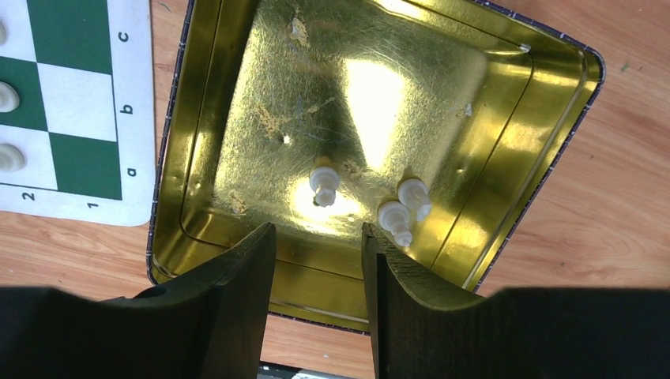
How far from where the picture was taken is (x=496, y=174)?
0.639ft

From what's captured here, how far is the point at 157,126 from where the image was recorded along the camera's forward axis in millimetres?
192

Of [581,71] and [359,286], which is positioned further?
[359,286]

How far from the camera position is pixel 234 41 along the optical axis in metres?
0.17

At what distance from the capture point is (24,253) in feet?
0.72

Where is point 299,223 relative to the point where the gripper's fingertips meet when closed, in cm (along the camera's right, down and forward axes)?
(-1.4, 0.4, 6.7)

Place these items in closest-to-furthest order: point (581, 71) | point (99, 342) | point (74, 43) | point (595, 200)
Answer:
point (99, 342) → point (581, 71) → point (74, 43) → point (595, 200)

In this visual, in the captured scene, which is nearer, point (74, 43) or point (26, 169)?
point (74, 43)

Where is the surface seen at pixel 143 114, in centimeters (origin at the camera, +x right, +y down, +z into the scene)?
(-10.5, -4.0, 18.8)

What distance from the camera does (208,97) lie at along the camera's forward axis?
18.0cm

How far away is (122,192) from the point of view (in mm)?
205

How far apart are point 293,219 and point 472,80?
0.434 ft

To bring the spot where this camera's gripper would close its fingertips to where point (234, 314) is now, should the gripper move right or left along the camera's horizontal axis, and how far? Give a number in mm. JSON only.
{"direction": "left", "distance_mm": 18}

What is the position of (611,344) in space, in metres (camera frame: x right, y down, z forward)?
(0.025, 0.014, 0.030)

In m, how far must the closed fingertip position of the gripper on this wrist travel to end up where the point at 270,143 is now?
0.07

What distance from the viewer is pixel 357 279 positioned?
23.4cm

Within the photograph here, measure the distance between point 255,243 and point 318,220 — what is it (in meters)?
0.10

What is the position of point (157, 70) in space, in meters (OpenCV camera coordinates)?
(-0.093, -0.063, 0.181)

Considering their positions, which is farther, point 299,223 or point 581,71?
point 299,223

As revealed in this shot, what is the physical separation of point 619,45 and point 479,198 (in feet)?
0.37

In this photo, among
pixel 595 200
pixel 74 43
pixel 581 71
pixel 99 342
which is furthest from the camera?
pixel 595 200

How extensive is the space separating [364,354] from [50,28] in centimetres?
29.1

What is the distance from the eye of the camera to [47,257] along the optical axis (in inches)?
8.74

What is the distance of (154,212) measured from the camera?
6.02 inches

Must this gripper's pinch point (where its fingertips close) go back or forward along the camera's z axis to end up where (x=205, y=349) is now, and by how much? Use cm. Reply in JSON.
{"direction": "back", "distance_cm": 8.5}

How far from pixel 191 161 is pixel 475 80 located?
165 mm
